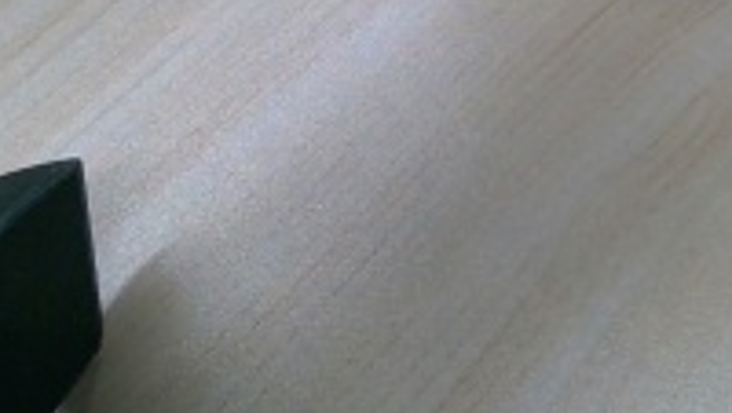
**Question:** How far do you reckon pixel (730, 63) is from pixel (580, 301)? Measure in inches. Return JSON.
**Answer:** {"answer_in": 1.7}

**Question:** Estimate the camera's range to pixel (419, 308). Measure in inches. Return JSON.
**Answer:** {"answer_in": 4.0}

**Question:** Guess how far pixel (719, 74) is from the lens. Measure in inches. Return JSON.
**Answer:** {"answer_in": 4.4}

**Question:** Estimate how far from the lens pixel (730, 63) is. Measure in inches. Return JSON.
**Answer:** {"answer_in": 4.4}

